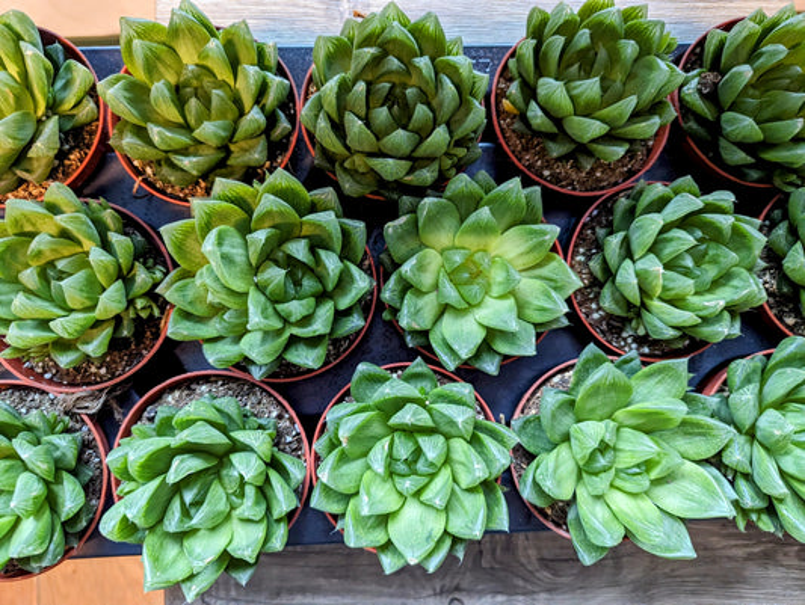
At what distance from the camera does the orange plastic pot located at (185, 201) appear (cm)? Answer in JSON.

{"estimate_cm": 31.2}

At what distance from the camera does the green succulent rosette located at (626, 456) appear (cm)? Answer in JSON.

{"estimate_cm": 26.1}

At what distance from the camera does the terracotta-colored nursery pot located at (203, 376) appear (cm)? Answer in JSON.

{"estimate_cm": 30.8}

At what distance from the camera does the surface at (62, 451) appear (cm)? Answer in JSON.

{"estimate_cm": 27.8}

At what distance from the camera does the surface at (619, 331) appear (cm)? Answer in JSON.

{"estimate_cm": 31.6}

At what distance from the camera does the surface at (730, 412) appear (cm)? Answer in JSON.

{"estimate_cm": 28.7}

